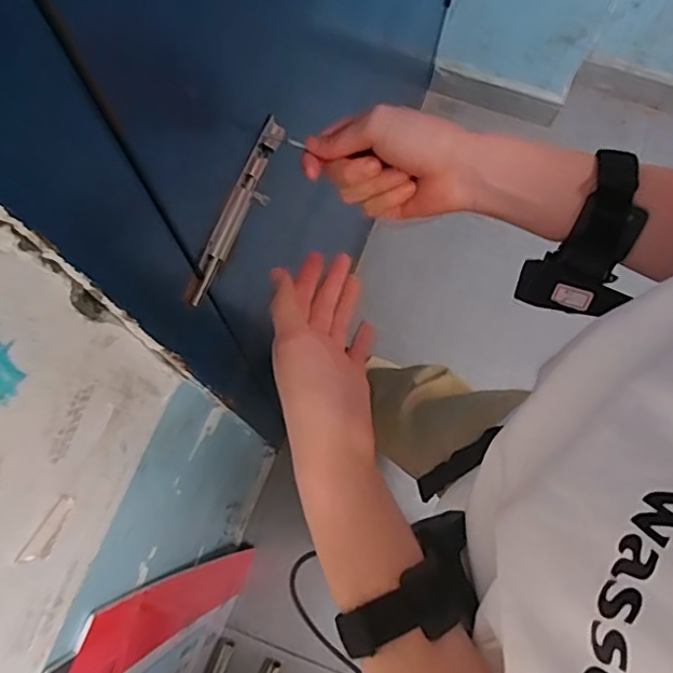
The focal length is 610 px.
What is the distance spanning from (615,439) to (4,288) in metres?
0.25

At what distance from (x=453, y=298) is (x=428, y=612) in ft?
3.75

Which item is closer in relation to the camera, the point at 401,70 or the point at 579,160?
the point at 579,160

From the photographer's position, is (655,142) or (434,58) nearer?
(434,58)

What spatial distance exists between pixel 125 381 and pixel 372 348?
3.442 ft

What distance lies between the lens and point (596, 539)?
0.22 meters

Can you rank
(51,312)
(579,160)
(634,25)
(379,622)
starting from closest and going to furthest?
(51,312), (379,622), (579,160), (634,25)

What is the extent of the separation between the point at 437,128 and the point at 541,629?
0.28m

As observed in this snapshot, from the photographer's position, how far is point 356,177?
41.0cm

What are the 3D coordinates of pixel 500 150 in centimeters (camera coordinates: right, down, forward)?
(10.2, -11.5, 37.9)

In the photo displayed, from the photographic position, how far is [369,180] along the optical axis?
0.41m

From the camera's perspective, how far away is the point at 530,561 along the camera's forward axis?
0.808 feet

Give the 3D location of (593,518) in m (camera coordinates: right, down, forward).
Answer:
(0.095, 0.067, 0.226)

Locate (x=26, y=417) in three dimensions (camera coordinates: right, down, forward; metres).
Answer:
(-0.150, 0.039, 0.296)

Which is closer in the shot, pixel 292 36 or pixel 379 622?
pixel 379 622

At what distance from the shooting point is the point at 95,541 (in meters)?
0.45

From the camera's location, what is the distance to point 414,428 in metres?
0.92

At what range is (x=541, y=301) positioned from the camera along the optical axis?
1.330ft

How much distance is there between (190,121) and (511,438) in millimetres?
1592

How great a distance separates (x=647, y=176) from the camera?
14.75 inches

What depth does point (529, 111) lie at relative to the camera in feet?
5.47

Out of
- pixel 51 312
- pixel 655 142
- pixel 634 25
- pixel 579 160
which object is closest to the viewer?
pixel 51 312

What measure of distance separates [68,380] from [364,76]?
4.961ft
